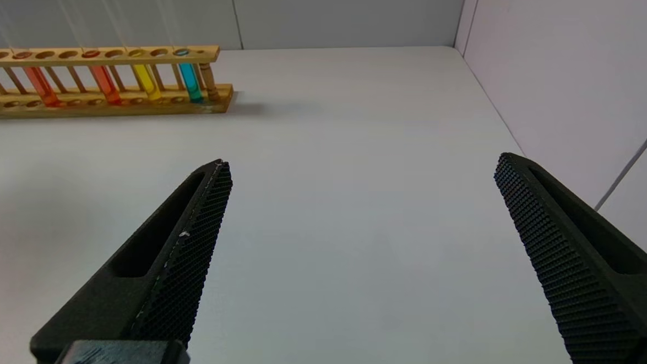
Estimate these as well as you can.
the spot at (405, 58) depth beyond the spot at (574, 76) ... 13.0 inches
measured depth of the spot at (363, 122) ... 20.1 inches
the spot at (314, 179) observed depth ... 16.1 inches
